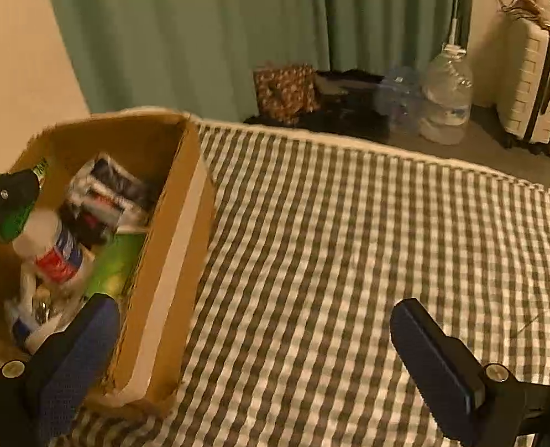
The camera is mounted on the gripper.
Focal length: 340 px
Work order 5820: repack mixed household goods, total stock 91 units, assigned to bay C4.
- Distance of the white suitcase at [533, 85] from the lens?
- 108.8 cm
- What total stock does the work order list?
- The work order lists a total stock of 91 units.
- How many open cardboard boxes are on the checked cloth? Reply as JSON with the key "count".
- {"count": 1}
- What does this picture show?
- An open cardboard box of assorted items sits on a black-and-white checked cloth, with dark gripper fingers at the edges and a green curtain, a clear plastic jug and a pale suitcase behind.
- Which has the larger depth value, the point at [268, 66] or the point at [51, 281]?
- The point at [268, 66]
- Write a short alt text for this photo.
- A robot gripper's view of a checked cloth with a box of mixed household items on it.
